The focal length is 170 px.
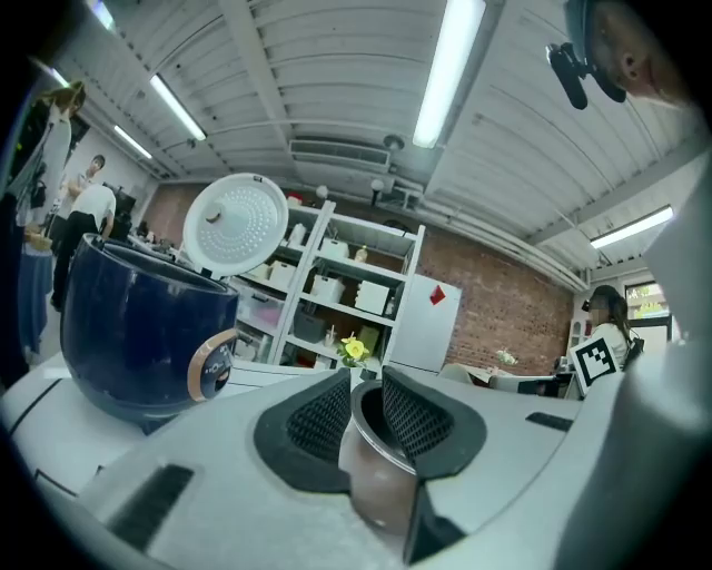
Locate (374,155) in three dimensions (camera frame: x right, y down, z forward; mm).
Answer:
(128, -1426, 1579)

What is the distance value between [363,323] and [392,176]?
181.1cm

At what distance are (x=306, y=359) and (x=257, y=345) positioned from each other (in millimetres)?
662

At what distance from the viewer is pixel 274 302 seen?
55.72 inches

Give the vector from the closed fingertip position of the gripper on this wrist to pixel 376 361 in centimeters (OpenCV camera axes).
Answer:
(12.3, 66.9, 139.5)

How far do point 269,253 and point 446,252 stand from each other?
2.37 metres

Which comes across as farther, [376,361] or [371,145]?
[371,145]

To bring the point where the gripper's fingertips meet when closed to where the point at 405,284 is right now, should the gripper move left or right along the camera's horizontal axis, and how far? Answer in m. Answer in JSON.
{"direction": "right", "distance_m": 0.375}

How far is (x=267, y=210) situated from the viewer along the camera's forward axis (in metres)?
0.35

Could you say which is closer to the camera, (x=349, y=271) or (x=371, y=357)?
(x=371, y=357)

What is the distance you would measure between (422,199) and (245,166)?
10.761ft

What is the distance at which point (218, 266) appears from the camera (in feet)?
0.98

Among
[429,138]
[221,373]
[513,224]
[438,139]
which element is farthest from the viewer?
[513,224]

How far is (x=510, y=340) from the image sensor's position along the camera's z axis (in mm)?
2007

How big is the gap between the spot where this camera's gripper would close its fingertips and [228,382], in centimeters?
39.9

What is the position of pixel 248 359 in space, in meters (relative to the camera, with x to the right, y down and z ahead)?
(-0.913, 0.595, 1.134)

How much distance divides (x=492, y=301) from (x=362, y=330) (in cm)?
197.9

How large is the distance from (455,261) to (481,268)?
44.6 cm

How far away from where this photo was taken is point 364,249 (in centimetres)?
162.8

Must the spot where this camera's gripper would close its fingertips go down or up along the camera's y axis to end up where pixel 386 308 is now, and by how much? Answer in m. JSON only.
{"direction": "down", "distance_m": 0.180}

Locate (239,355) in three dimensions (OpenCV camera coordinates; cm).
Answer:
(-109.7, 63.3, 124.2)

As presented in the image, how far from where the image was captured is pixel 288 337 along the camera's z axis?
1420mm

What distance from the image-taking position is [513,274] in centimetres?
217.6

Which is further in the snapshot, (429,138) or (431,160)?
(431,160)

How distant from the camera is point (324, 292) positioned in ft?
5.21

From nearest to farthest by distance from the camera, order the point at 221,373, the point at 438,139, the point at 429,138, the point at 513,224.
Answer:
the point at 221,373, the point at 429,138, the point at 438,139, the point at 513,224

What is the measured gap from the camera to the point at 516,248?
1.95m
